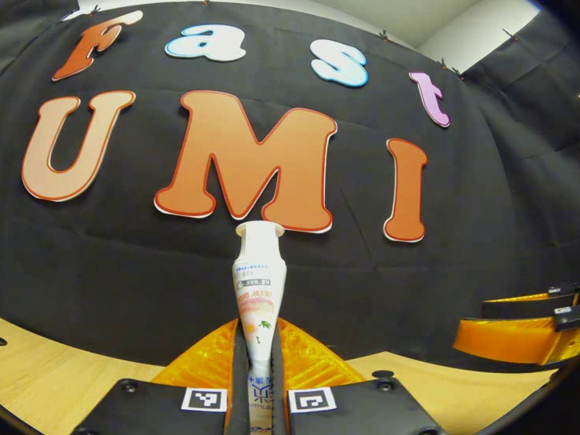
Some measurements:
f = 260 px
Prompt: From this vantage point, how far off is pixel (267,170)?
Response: 53.6 cm

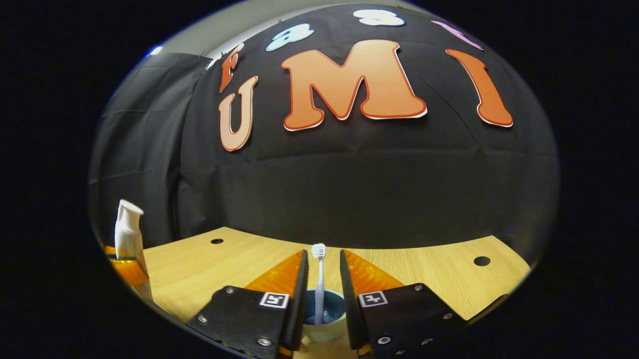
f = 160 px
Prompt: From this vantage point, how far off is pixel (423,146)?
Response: 31.2 cm

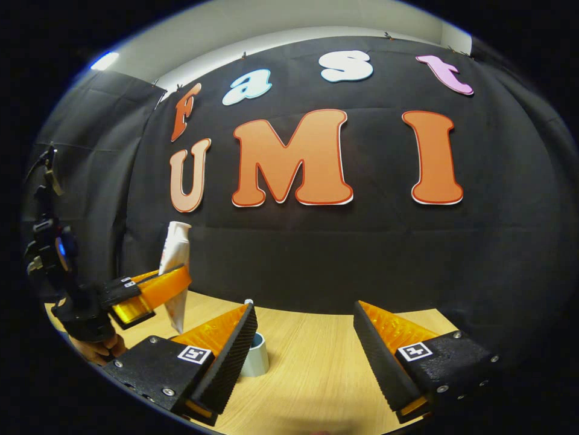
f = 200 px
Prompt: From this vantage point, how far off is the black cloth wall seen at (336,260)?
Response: 51.5 cm

